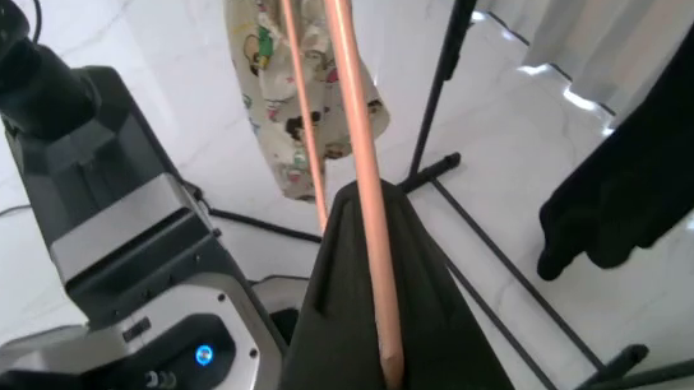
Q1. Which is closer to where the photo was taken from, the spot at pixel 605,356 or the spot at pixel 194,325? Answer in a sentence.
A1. Comparing the spot at pixel 605,356 and the spot at pixel 194,325, the smaller distance from the camera belongs to the spot at pixel 194,325.

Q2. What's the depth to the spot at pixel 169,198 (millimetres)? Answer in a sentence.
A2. Seen from the camera, the spot at pixel 169,198 lies at a depth of 420 mm.

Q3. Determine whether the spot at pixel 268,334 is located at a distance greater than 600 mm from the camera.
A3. no

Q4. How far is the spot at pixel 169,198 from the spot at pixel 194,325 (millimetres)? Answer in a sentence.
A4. The actual distance between the spot at pixel 169,198 and the spot at pixel 194,325 is close to 134 mm.

